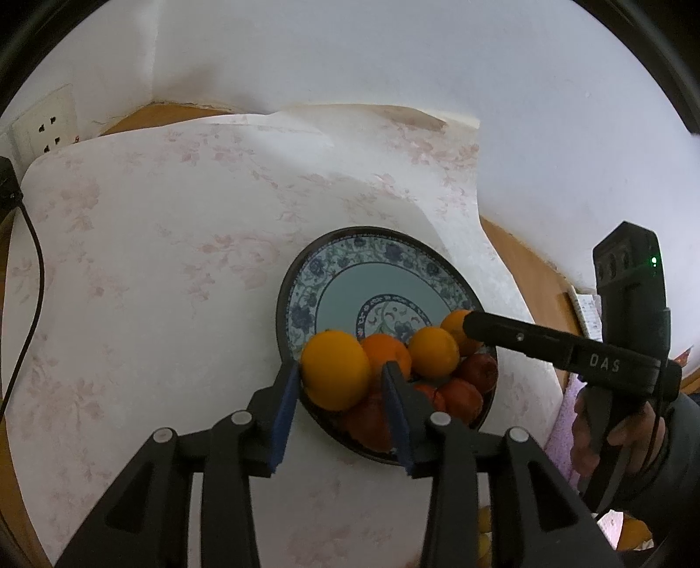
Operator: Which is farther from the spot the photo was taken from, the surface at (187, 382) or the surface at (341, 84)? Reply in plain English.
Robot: Of the two, the surface at (187, 382) and the surface at (341, 84), the farther is the surface at (341, 84).
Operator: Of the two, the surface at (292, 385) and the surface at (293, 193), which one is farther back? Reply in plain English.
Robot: Between the surface at (292, 385) and the surface at (293, 193), the object deeper in the scene is the surface at (293, 193).
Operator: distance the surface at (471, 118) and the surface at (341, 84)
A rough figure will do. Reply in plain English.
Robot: The distance from the surface at (471, 118) to the surface at (341, 84) is 155 millimeters.
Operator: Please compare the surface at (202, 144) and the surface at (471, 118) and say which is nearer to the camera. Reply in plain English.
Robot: Between the surface at (202, 144) and the surface at (471, 118), the lens is nearest to the surface at (202, 144).
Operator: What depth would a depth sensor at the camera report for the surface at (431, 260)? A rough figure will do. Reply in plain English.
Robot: The camera's distance to the surface at (431, 260) comes out to 226 millimeters.
